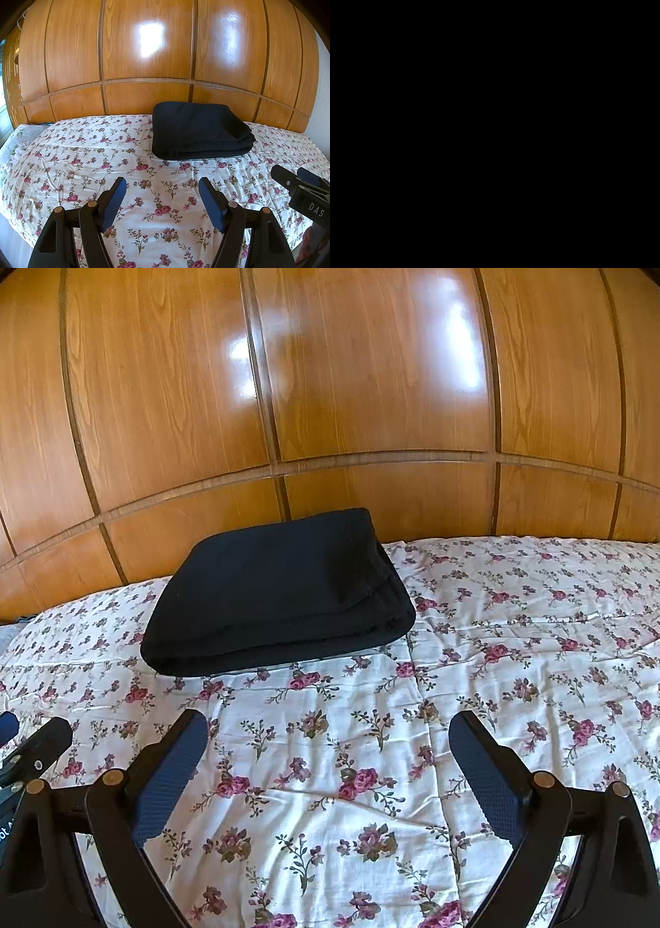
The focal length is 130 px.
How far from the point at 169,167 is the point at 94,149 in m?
0.228

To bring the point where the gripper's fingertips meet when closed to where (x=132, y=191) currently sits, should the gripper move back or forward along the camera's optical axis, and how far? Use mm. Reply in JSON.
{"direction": "forward", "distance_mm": 112}

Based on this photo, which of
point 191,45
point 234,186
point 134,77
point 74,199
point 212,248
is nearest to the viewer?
point 212,248

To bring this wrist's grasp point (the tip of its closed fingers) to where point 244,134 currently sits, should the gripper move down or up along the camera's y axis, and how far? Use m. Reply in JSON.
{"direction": "up", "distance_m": 0.066}

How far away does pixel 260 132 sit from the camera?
0.471m

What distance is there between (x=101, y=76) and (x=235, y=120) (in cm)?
56.6

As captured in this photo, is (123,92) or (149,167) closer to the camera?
(149,167)

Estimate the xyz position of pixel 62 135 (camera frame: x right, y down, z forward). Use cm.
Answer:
(-40.5, -3.8, 39.9)

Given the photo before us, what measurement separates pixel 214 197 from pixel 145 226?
0.159m

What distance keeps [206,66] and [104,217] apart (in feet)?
1.881

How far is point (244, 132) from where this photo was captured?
0.991ft

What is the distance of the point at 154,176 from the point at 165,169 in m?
0.035

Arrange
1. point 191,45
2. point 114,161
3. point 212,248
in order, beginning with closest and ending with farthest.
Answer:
point 212,248
point 114,161
point 191,45

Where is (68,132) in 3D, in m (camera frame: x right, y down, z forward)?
(-0.383, -0.053, 0.420)

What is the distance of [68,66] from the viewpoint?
0.408m

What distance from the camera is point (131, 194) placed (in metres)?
0.238

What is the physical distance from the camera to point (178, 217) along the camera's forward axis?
0.653ft

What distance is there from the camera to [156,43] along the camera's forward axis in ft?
1.254

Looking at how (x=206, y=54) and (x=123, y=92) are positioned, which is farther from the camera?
(x=123, y=92)

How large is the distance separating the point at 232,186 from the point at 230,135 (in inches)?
5.52

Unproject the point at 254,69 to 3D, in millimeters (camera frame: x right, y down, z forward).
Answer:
(446, -365, 406)

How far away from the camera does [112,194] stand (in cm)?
8.3

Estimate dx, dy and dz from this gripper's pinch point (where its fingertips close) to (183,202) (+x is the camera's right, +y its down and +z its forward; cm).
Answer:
(4.3, 7.6, 9.4)

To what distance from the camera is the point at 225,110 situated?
407mm

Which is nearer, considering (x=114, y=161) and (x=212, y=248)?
(x=212, y=248)

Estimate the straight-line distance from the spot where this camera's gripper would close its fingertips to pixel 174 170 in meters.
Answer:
0.168

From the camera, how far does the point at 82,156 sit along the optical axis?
1.040 feet
